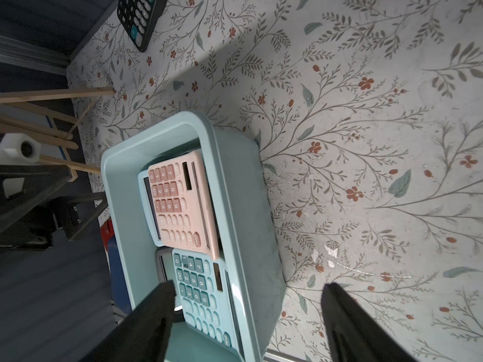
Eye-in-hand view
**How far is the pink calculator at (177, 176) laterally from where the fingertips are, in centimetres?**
left 9.4

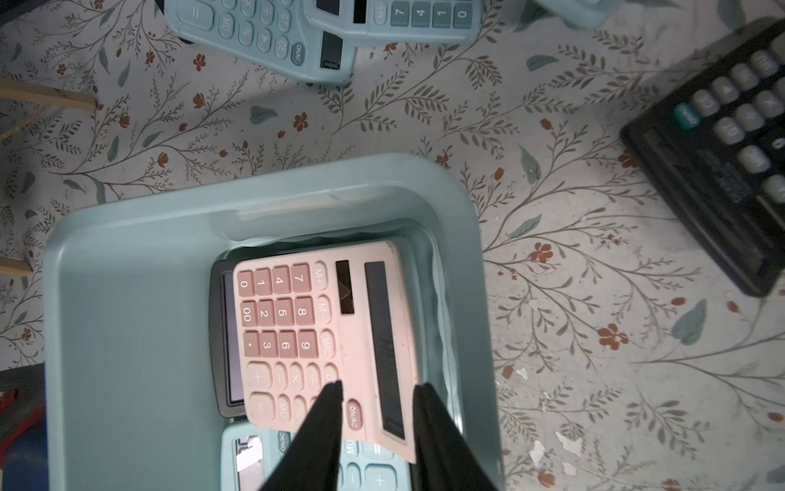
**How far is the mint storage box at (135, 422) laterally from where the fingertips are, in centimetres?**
left 14.8

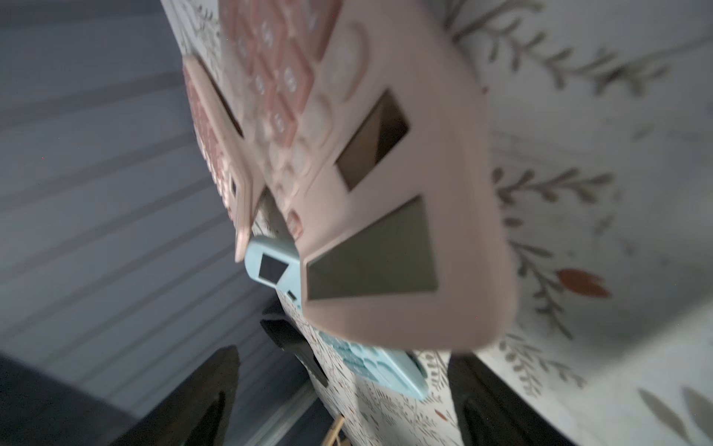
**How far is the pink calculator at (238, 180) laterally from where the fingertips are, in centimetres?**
left 7.8

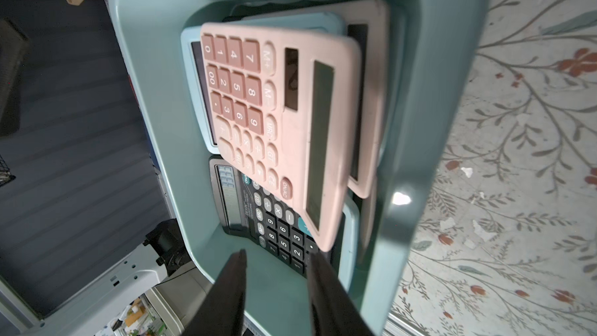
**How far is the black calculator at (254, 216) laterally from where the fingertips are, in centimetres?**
left 3.1

